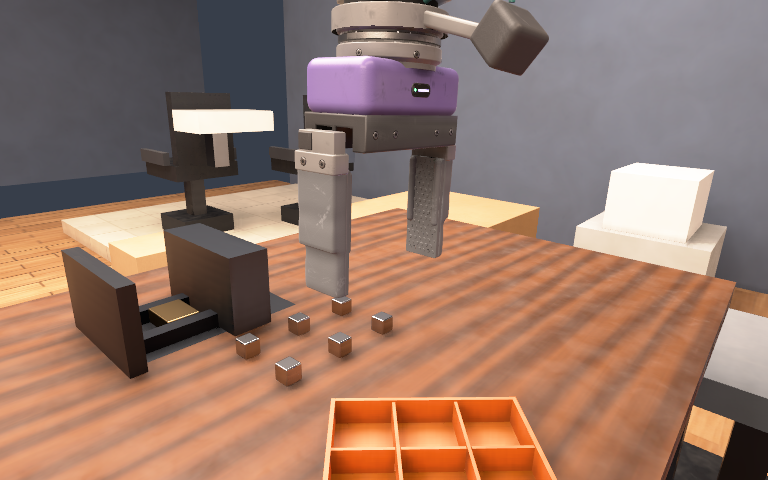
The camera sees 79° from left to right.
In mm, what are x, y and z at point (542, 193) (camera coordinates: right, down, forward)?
(1189, -349, 3470)

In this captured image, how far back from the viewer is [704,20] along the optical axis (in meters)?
2.63

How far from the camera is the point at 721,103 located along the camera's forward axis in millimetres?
2661

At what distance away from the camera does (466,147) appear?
3.81 m

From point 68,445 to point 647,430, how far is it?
1.801 ft

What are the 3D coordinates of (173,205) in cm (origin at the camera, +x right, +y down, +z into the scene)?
(-183.8, -30.1, 404.1)

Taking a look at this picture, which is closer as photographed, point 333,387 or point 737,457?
point 333,387

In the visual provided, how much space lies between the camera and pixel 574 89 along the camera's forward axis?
3167 millimetres

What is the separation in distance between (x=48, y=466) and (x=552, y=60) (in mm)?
3492

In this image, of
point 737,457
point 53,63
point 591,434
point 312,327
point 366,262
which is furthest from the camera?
point 53,63

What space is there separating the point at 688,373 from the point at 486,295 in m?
0.29

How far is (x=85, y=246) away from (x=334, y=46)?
283.4 cm

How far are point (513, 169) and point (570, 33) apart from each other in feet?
3.27

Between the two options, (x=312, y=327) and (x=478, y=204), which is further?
(x=478, y=204)

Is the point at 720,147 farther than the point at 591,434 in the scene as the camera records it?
Yes

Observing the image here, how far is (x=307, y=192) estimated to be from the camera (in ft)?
0.86

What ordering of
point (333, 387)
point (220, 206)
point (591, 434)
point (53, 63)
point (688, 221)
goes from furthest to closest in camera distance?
point (53, 63), point (220, 206), point (688, 221), point (333, 387), point (591, 434)

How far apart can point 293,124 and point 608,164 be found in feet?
11.04

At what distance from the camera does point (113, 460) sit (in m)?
0.41

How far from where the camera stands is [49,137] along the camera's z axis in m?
5.38

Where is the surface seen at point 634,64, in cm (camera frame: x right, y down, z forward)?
(157.1, -110.1, 290.3)

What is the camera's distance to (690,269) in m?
2.15

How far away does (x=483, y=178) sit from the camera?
376.9cm
